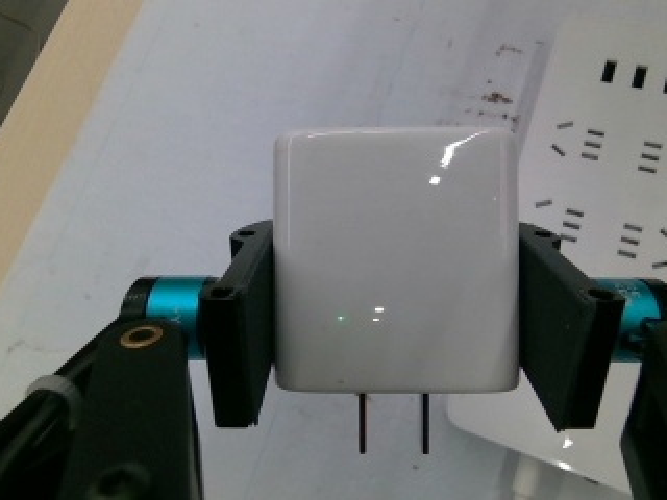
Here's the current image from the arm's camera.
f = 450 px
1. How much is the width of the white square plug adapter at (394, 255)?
4.7 cm.
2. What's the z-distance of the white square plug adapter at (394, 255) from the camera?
8.8 cm.
